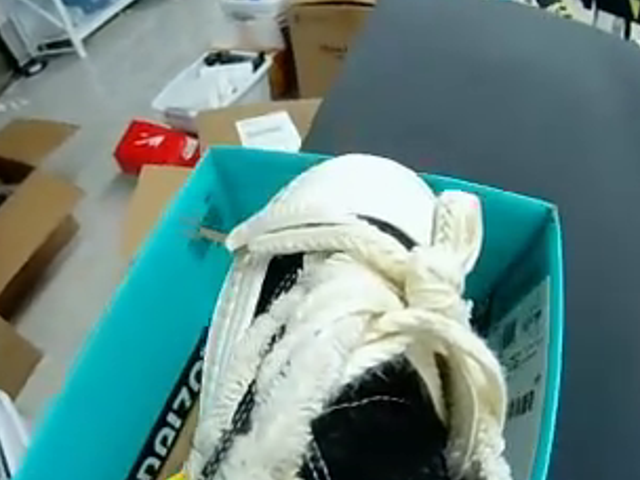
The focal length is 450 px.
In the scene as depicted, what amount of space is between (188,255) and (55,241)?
4.591ft

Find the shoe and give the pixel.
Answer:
(369, 350)

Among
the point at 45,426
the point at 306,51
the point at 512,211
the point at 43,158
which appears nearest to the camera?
the point at 45,426

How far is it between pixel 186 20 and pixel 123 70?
2.216 feet

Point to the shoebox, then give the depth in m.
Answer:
(140,392), 0.225 m

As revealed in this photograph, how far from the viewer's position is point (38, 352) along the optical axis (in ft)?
3.70

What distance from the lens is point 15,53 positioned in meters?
2.46

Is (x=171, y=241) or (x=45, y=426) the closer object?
(x=45, y=426)

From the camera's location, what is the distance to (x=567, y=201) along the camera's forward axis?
43.6cm

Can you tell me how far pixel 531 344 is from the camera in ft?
0.68

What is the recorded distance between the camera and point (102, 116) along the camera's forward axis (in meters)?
1.94

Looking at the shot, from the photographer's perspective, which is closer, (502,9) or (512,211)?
(512,211)

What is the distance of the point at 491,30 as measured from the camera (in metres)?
0.70

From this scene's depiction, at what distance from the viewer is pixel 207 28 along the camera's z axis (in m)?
2.48

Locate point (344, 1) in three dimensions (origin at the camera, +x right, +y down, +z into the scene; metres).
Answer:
(0.128, -0.806, 1.359)

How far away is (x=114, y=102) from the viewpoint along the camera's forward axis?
6.592 ft

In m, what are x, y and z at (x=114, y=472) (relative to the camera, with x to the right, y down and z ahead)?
(-0.111, 0.130, 0.205)

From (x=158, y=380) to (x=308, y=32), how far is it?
1.47 m

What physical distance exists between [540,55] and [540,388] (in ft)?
2.19
